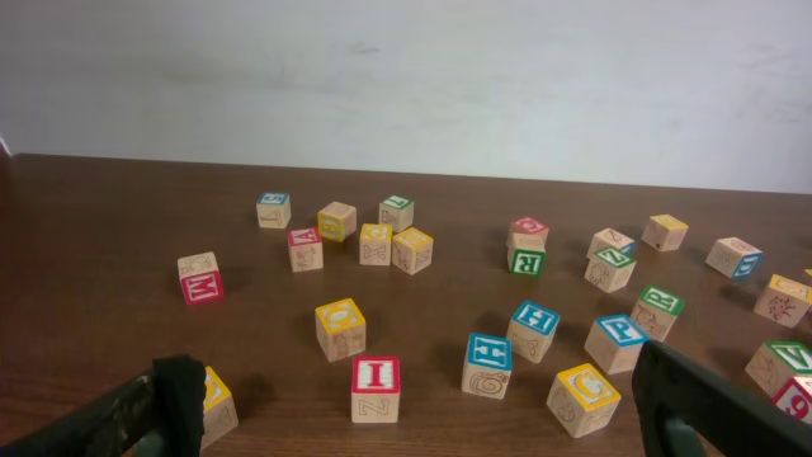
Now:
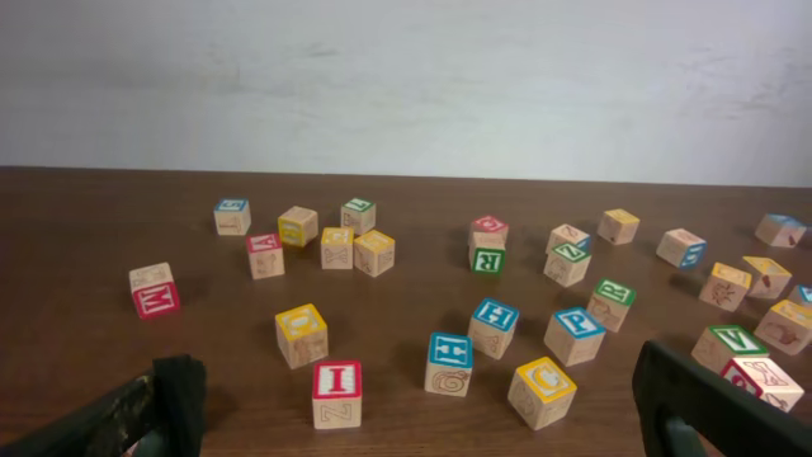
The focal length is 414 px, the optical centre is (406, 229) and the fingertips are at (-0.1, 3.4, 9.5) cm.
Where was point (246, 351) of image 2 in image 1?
[285, 341]
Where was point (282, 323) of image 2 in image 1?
[322, 316]
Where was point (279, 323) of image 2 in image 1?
[319, 316]
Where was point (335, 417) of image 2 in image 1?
[373, 411]
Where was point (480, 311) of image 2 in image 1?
[519, 313]
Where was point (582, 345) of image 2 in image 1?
[627, 354]
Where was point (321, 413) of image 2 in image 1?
[359, 407]
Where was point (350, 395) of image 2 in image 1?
[388, 391]
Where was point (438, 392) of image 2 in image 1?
[475, 393]
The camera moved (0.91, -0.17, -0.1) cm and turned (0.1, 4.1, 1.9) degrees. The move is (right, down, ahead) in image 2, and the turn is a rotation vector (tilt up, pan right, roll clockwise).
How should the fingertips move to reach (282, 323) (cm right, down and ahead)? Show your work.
In image 1: (322, 316)
Lens distortion: small
Without the rotation = (322, 316) rotated by (-0.1, -4.1, -1.9) degrees = (294, 322)
Shift in x = 294 - 282 = 12 px
Pixels from centre = 294 - 406 = -112 px
Depth = (focal length · move right - pixels from centre · move ahead) / shift = (414 · 0.91 - (-112) · (-0.1)) / 12 = (376.74 - 11.2) / 12 = 365.54 / 12 = 30.5 cm
Right of the camera = (x - centre x) · depth / focal length = (282 - 406) · 30.5 / 414 = -9.1 cm
Down from the camera = (y - centre y) · depth / focal length = (323 - 229) · 30.5 / 414 = 6.9 cm
From the fingertips = (right, down, depth) - fingertips = (-9.1, 6.9, 30.5) - (-0.1, 3.4, 9.5) = (-9.0, 3.5, 21.0) cm
Would the fingertips close on that exact spot? no
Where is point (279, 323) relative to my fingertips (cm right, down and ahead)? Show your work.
In image 1: (319, 316)
Lens distortion: small, but the point shifts too little to triangulate reliably
Depth by eye ≈ 30.6 cm
Right of the camera = (x - centre x) · depth / focal length = (279 - 406) · 30.6 / 414 = -9.4 cm
Down from the camera = (y - centre y) · depth / focal length = (323 - 229) · 30.6 / 414 = 6.9 cm
From the fingertips = (right, down, depth) - fingertips = (-9.4, 6.9, 30.6) - (-0.1, 3.4, 9.5) = (-9.3, 3.5, 21.1) cm
Would the fingertips close on that exact spot? no
